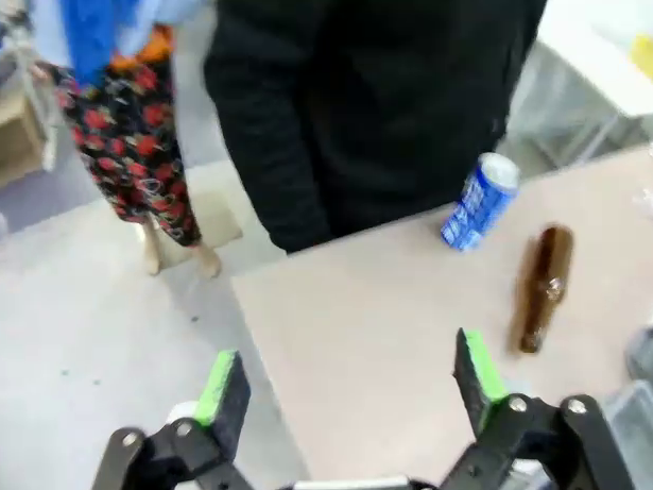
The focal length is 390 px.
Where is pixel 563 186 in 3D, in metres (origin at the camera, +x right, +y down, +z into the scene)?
(0.411, -0.103, 0.577)

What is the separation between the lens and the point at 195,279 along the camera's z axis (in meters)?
1.318

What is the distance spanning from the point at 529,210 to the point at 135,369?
1.186 m

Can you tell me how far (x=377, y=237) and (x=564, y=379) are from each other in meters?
0.293

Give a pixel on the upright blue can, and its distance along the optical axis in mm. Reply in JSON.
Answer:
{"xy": [478, 201], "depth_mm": 396}

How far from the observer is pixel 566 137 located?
218.4 cm

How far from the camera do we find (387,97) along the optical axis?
0.377m

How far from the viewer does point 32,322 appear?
3.668ft

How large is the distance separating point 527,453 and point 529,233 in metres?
0.486

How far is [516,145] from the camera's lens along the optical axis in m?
2.129

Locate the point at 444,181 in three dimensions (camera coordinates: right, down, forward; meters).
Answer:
(0.162, -0.088, 0.509)

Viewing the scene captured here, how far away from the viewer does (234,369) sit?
0.413 feet

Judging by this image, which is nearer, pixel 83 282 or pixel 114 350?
pixel 114 350

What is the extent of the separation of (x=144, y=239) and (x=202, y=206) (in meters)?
0.350

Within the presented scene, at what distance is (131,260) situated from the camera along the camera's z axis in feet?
4.329

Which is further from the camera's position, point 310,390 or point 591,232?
point 591,232

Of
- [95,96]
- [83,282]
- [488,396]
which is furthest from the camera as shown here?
[83,282]

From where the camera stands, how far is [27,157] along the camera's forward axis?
1249mm
